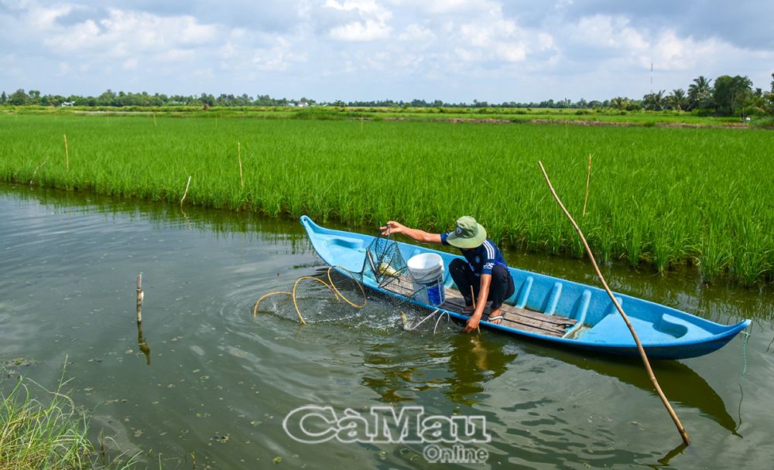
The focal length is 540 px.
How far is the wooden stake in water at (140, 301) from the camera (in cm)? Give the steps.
Edge pixels: (140, 272), (140, 324)
Real span ≈ 36.5 cm
Span in the image = 324 - 272 = 52 px
Depth = focal length × real span / span in the image = 540 × 36.5 / 52 = 379.0 cm
